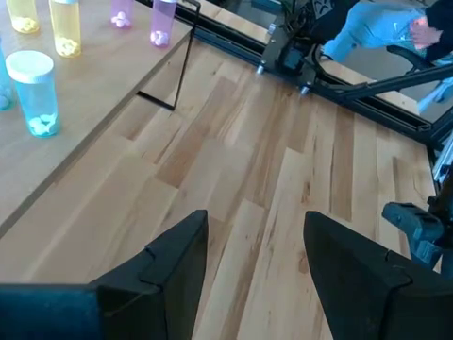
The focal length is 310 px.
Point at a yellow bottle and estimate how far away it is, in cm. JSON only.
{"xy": [65, 22], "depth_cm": 27.2}
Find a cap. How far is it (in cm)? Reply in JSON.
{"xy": [29, 65], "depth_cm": 19.4}
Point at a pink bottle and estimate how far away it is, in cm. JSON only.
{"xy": [158, 37], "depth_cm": 34.8}
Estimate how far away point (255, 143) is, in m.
0.518
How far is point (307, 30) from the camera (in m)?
0.583
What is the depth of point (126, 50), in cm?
32.8
